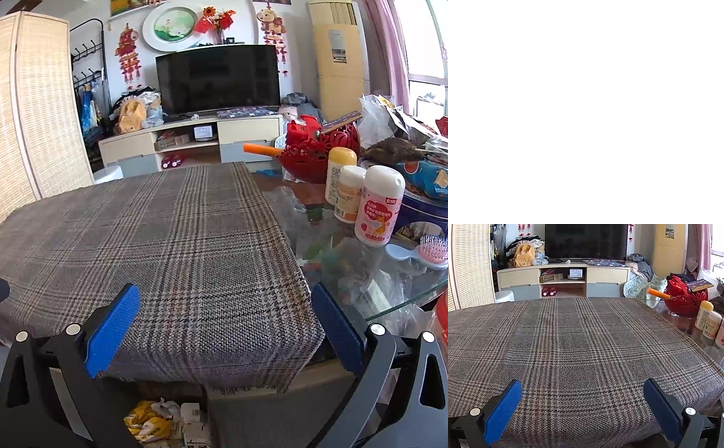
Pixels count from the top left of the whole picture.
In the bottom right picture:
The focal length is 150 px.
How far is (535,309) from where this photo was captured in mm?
486

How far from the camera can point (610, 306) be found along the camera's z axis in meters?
0.527

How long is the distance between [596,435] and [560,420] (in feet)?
0.169

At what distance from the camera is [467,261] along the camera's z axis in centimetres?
63.6

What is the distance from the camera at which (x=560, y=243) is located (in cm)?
159.7

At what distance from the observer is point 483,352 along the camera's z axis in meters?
0.275

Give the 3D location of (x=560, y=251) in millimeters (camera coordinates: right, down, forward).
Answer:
(-323, -1063, 1652)

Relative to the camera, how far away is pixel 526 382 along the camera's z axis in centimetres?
21.8

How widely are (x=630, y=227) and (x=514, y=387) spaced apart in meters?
2.355

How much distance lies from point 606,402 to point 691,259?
7.241 ft

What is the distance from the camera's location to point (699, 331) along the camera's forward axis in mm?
414

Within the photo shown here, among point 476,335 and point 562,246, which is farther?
point 562,246

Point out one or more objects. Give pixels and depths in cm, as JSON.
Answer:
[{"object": "TV cabinet", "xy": [564, 278], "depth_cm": 162.4}, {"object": "plaid tablecloth", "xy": [559, 346], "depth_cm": 30.7}]

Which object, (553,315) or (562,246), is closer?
(553,315)

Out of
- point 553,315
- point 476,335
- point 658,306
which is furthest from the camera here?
point 658,306

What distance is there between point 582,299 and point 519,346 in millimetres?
360

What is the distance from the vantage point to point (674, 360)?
27.7 cm

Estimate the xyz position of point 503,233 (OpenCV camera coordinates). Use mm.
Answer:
(-1094, -1371, 1416)
